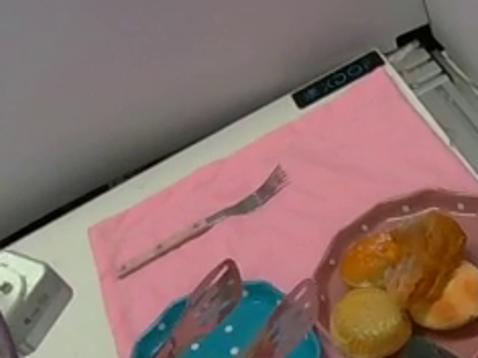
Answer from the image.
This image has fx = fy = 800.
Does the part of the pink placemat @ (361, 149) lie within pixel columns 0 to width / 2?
no

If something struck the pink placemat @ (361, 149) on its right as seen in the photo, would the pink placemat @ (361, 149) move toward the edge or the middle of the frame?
the middle

